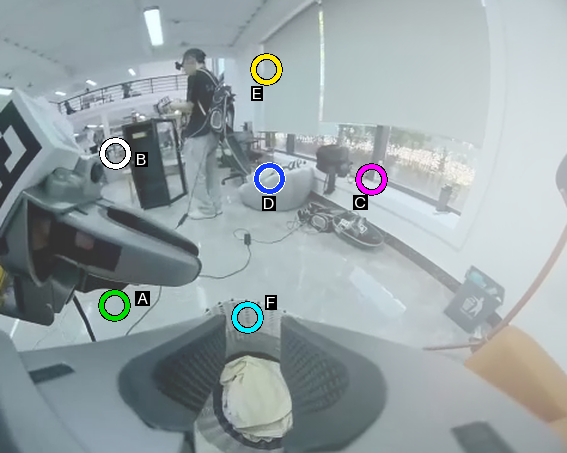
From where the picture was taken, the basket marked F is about 0.5 meters away.
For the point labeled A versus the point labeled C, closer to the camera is the point labeled A.
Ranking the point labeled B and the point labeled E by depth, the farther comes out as the point labeled B.
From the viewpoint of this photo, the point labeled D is 1.6 meters away.
